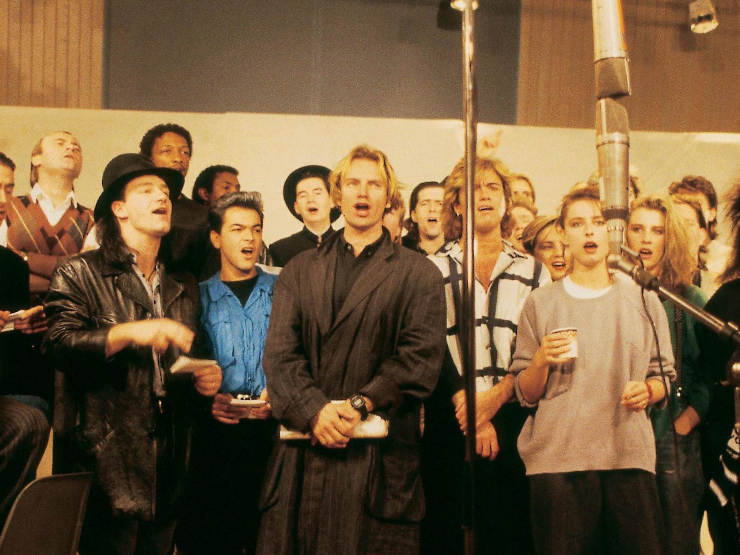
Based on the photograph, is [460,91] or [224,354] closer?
[224,354]

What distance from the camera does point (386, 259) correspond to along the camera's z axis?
8.72 feet

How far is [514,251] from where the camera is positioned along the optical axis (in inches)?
125

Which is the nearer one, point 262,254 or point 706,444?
point 706,444

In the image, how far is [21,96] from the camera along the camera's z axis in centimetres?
432

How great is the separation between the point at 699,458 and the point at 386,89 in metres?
2.43

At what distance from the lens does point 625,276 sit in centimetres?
289

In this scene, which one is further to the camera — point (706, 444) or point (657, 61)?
point (657, 61)

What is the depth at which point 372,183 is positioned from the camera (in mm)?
2723

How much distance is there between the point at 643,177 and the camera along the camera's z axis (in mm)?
4632

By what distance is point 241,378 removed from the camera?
9.24 ft

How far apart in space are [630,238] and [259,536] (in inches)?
68.0

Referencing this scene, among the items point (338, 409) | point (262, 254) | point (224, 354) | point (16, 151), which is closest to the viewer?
point (338, 409)

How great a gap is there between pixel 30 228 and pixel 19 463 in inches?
65.9

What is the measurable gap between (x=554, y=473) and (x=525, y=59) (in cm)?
276

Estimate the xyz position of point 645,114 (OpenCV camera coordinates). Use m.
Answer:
(1.52, -0.90, 4.73)

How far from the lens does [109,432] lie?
8.22 feet

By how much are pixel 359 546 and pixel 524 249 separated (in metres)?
1.66

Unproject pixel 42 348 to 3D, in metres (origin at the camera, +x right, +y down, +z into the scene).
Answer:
(-1.05, 0.23, 2.65)

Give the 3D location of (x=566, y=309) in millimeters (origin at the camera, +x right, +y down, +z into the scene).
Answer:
(633, 105, 2732)

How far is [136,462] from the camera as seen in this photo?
2.49m

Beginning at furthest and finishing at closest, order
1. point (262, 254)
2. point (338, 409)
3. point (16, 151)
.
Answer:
point (16, 151) > point (262, 254) > point (338, 409)

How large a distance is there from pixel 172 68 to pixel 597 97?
3027mm
